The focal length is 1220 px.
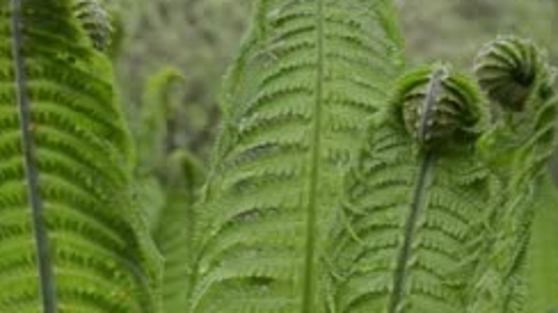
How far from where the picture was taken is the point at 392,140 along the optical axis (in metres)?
0.71

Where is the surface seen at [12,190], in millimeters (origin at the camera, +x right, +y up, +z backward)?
(-114, -15, -516)

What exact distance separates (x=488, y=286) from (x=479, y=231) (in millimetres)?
35

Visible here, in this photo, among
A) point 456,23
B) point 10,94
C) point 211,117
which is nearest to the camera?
point 10,94

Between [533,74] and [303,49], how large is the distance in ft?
0.47

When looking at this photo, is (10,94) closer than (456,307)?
Yes

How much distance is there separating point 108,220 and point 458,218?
9.3 inches

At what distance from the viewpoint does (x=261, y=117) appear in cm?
76

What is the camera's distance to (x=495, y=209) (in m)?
0.70

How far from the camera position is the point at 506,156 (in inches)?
28.2

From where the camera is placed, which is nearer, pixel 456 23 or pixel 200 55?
pixel 200 55

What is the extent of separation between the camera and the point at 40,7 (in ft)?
1.63

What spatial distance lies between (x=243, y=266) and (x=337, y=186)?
0.08 m

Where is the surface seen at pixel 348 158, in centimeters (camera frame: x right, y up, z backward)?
(4, 0, -77)

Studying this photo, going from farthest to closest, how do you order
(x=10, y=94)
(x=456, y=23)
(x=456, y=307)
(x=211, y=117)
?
(x=456, y=23), (x=211, y=117), (x=456, y=307), (x=10, y=94)

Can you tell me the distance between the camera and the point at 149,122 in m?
1.36

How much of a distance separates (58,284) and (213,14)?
2059cm

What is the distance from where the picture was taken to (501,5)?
2781 cm

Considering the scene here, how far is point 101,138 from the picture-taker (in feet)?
1.73

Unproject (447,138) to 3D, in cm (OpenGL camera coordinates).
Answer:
(9, 1, -68)

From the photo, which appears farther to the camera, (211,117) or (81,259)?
(211,117)

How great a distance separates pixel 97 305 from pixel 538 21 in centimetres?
2804

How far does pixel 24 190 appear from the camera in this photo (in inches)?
20.3
